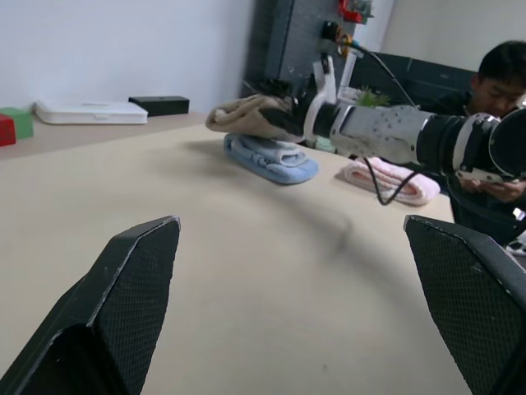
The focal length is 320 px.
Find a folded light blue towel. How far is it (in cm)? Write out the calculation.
Position in the image: (270, 155)
Opposite edges: (226, 153), (318, 169)
Size in pixels = √((318 − 226)² + (169 − 153)²) = 93 px
Actual size ≈ 17.8 cm
Depth = focal length × actual size / size in pixels = 320 × 17.8 / 93 = 61.2 cm
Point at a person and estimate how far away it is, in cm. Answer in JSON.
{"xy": [495, 95], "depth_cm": 102.0}
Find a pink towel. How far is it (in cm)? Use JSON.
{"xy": [391, 176], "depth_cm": 61.4}
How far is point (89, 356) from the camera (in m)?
0.06
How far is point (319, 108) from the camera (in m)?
0.45
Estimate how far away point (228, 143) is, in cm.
62.4
